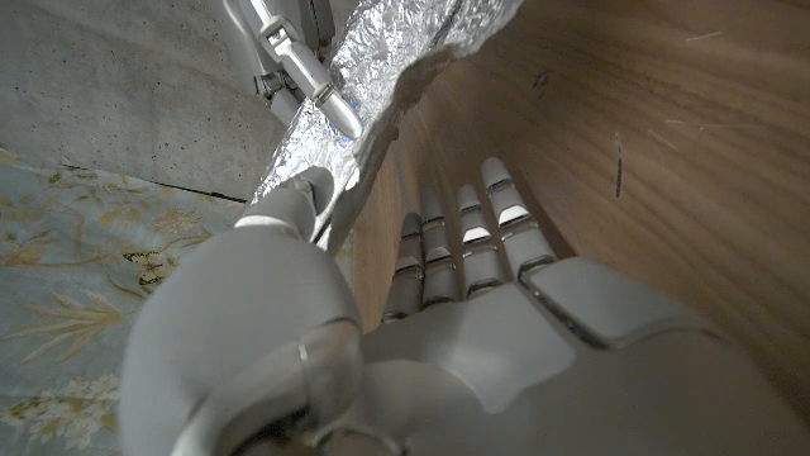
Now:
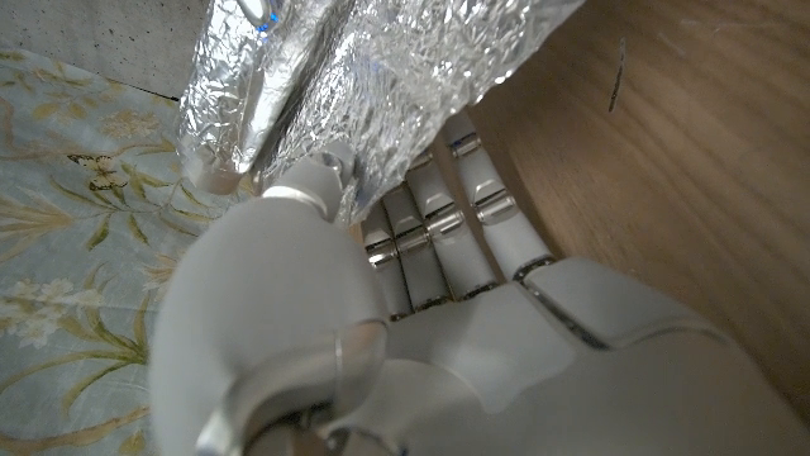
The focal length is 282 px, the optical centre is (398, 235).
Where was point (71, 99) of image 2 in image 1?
[130, 205]
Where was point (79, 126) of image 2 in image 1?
[134, 227]
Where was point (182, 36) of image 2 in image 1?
[224, 141]
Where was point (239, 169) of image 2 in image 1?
hidden
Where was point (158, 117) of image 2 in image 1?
[200, 212]
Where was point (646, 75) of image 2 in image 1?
[644, 165]
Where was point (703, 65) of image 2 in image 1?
[695, 158]
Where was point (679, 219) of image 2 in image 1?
[707, 302]
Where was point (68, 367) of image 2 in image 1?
out of view
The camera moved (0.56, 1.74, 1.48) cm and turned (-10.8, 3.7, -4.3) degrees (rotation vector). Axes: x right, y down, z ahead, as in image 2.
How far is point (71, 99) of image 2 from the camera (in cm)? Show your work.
In image 1: (130, 205)
Lens distortion: small, but non-square pixels can throw off triangulation
Depth ≈ 47.7 cm
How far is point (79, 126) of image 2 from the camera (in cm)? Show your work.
In image 1: (134, 227)
Lens distortion: small, but non-square pixels can throw off triangulation
Depth ≈ 46.2 cm
